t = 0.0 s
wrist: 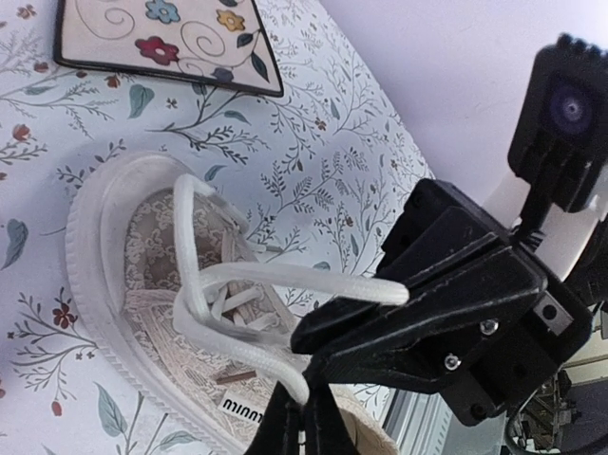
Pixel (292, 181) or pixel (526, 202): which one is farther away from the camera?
pixel (292, 181)
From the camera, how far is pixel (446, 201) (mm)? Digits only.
125
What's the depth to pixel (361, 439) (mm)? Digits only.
171
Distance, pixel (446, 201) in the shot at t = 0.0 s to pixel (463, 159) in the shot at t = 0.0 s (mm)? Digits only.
547
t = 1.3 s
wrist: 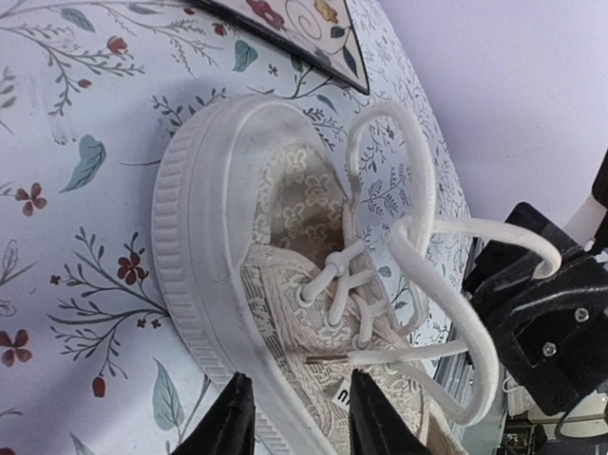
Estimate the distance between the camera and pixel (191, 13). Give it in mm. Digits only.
167
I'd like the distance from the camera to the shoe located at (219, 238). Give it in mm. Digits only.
105
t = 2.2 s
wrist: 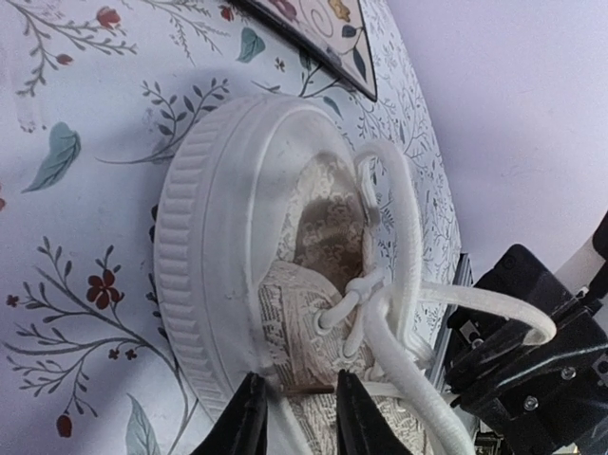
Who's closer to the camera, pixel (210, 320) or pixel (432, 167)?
pixel (210, 320)
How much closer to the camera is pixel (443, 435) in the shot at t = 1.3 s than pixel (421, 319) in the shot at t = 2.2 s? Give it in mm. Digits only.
192
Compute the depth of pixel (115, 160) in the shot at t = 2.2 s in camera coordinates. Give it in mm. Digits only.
104
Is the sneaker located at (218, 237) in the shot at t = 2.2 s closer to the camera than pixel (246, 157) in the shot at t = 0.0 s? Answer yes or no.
yes
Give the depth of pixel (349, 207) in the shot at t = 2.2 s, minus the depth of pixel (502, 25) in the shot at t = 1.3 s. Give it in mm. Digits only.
-297
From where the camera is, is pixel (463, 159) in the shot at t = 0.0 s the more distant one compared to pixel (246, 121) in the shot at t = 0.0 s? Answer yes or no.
yes
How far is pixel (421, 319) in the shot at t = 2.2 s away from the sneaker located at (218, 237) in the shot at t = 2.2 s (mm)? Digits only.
308
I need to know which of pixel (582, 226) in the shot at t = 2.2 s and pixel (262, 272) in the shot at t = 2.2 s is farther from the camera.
pixel (582, 226) in the shot at t = 2.2 s
